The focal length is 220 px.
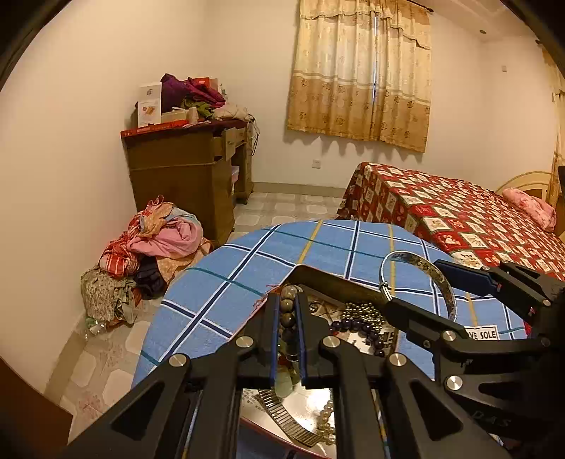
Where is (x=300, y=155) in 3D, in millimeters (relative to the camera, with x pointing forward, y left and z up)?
(2079, -157, 892)

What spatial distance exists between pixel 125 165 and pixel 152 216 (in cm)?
42.2

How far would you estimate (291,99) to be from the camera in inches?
67.21

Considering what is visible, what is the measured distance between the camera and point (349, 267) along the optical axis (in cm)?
34.6

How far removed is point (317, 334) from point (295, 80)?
7.102 ft

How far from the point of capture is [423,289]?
0.984 ft

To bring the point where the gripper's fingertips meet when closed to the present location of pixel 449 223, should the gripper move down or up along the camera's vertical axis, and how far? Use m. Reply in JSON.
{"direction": "up", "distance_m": 0.100}

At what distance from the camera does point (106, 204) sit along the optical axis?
33.62 inches

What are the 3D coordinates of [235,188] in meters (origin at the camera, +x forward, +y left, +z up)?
(1.928, 0.453, 0.508)

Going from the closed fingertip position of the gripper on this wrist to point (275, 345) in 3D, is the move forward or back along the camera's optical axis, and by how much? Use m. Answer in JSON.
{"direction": "back", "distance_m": 0.053}

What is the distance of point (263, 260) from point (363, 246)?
191mm

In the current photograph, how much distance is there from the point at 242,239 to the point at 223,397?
0.35 m

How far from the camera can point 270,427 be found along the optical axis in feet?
0.46

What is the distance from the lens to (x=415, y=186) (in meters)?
0.87

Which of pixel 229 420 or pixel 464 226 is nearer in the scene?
pixel 229 420

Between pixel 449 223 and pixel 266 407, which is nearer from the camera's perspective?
pixel 266 407

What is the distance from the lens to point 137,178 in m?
1.04

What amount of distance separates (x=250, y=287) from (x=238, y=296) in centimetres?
2.3

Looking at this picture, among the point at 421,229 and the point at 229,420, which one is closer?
the point at 229,420

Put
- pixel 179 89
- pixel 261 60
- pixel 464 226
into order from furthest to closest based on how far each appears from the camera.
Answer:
1. pixel 261 60
2. pixel 179 89
3. pixel 464 226

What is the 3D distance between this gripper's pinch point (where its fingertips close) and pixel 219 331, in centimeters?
13.8

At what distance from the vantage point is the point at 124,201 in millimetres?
1004

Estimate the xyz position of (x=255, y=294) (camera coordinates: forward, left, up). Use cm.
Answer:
(28.3, 3.9, -6.8)

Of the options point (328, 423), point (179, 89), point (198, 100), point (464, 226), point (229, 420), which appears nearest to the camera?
point (229, 420)

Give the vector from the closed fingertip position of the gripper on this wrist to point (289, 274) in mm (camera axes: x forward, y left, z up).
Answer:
(133, -5, -3)

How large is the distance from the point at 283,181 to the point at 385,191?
1.49 meters

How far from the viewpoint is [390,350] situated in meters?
0.20
